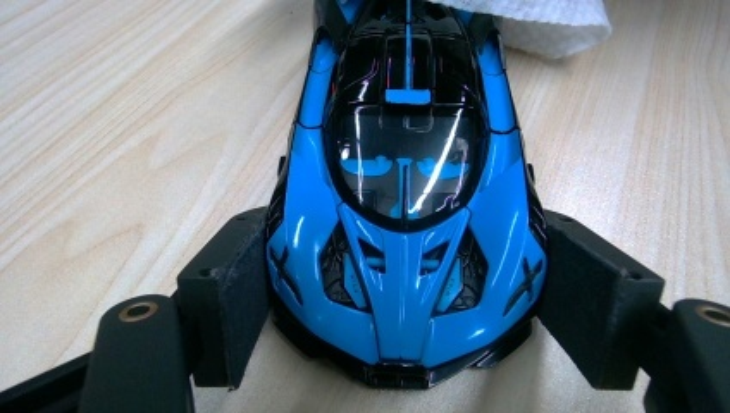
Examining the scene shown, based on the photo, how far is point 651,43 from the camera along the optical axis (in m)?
0.15

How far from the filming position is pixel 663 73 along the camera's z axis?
144mm

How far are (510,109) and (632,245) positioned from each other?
0.190ft

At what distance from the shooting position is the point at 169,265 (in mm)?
111

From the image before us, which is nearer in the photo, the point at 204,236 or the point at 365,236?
the point at 365,236

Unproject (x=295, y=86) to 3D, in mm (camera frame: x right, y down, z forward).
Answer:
(-27, -47, 146)

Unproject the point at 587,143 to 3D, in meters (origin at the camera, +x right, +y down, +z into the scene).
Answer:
(0.077, -0.022, 0.128)

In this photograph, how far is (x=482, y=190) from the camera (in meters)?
0.08

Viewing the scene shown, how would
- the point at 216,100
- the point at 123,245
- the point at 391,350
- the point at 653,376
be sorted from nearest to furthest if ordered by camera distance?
the point at 653,376
the point at 391,350
the point at 123,245
the point at 216,100

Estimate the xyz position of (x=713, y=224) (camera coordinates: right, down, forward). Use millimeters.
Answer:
(105, 5, 112)

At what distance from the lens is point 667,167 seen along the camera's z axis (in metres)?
0.12

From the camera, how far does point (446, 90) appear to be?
9.0 centimetres

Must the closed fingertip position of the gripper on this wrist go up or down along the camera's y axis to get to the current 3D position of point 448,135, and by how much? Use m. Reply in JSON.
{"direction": "up", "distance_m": 0.024}

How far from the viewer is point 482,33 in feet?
0.33

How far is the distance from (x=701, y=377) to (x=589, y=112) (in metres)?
0.11

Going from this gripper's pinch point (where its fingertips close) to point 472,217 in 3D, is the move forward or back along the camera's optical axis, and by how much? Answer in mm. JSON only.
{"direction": "back", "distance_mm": 33}

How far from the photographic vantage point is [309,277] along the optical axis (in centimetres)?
7.8

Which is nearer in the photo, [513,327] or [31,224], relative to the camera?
[513,327]

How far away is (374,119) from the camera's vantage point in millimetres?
88

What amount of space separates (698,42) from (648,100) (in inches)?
1.75

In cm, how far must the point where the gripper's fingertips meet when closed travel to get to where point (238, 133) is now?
6.9

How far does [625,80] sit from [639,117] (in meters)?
0.02

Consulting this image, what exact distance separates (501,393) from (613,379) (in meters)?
0.03

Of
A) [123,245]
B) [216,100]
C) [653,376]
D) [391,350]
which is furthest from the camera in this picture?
[216,100]

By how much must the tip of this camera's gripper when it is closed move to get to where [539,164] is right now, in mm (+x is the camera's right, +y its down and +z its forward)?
(49, -22, 11)

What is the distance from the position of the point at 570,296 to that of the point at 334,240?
0.05m

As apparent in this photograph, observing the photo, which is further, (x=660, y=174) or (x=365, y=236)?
(x=660, y=174)
